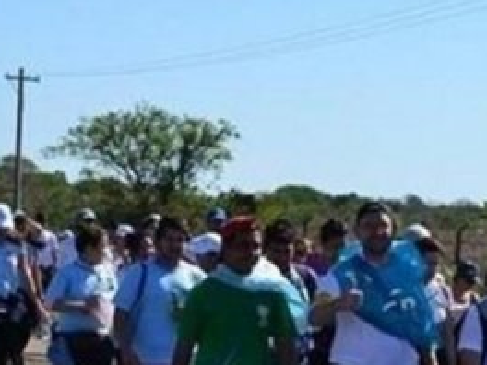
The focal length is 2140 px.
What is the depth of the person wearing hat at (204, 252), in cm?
1422.3
